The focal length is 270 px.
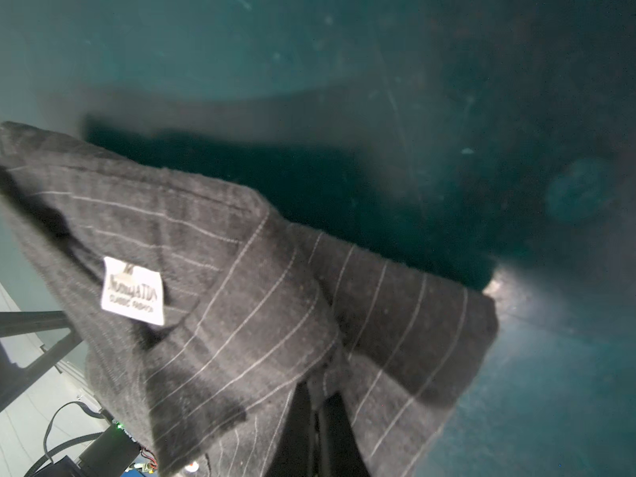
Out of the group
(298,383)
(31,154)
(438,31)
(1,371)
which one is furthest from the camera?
(1,371)

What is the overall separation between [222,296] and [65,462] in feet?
1.675

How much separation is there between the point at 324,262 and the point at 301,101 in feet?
0.161

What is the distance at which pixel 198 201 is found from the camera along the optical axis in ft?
0.292

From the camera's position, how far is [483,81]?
2.46 inches

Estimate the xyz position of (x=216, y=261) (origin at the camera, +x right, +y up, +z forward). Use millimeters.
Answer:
(-36, -7, 93)

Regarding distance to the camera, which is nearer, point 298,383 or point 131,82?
point 298,383

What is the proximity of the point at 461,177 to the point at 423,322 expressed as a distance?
4.2 centimetres

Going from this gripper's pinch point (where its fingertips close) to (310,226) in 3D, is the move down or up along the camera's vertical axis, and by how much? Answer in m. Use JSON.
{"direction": "up", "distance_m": 0.052}

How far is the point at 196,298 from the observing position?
4.04 inches

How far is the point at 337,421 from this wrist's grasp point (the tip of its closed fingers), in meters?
0.029

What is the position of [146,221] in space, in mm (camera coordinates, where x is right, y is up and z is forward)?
(-63, 6, 96)

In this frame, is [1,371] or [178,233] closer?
[178,233]

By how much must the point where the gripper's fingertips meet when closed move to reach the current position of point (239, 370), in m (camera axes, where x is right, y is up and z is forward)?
(-0.025, 0.002, 0.004)

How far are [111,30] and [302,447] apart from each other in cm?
15.4

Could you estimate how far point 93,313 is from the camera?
0.133 metres

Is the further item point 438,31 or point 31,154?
point 31,154

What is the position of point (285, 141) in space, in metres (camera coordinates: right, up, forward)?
(-0.011, 0.032, 0.092)

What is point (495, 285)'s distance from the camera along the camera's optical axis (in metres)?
0.082

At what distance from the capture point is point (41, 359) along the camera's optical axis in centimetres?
19.7

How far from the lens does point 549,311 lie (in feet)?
0.258

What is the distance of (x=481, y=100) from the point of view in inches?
2.52

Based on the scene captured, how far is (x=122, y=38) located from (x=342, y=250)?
0.119 meters

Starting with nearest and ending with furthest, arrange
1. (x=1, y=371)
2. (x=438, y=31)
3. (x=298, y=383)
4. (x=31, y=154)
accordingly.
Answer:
(x=438, y=31) → (x=298, y=383) → (x=31, y=154) → (x=1, y=371)

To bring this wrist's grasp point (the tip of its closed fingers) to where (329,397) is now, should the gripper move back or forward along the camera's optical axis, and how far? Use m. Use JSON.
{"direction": "back", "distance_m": 0.018}

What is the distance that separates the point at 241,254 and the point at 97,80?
0.113 meters

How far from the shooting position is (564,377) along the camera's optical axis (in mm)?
85
